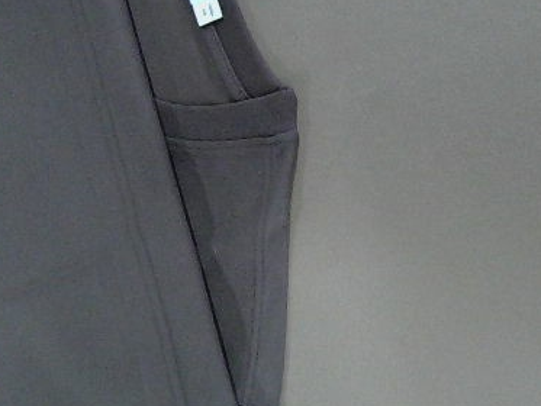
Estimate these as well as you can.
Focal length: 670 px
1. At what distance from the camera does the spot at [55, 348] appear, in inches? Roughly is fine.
14
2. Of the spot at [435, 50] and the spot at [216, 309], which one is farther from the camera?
spot at [216, 309]
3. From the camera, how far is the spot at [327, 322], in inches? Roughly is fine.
12
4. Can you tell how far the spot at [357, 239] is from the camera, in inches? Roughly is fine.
12
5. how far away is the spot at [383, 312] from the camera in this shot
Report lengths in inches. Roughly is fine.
12
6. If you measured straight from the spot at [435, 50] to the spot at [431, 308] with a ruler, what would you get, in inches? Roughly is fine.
4
